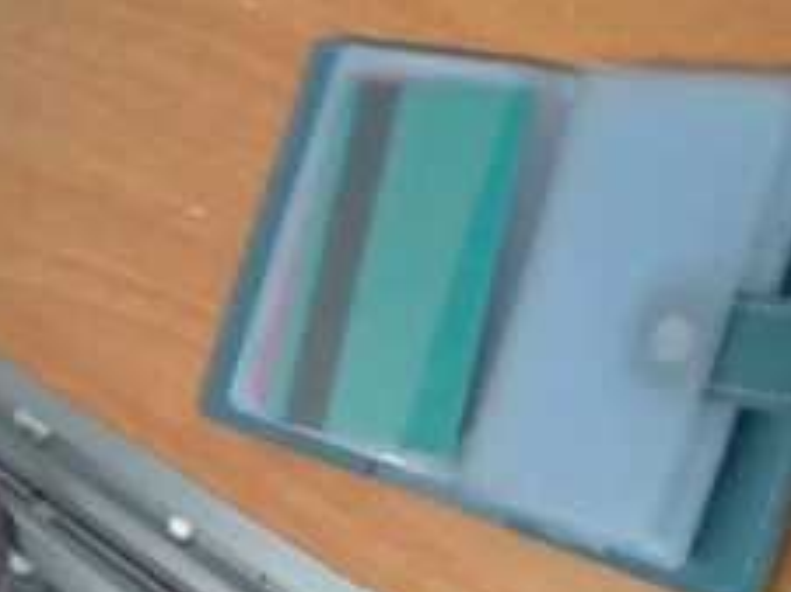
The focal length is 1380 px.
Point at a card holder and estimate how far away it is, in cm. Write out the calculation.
Pixel: (547, 296)
Opposite edges: (484, 516), (638, 72)
Apparent span = √((638 − 484)² + (516 − 72)²) = 470 px
Actual span ≈ 9.8 cm
Depth = focal length × actual span / apparent span = 1380 × 9.8 / 470 = 28.8 cm
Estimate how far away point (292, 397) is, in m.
0.33
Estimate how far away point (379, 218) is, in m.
0.32
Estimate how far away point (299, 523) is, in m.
0.34
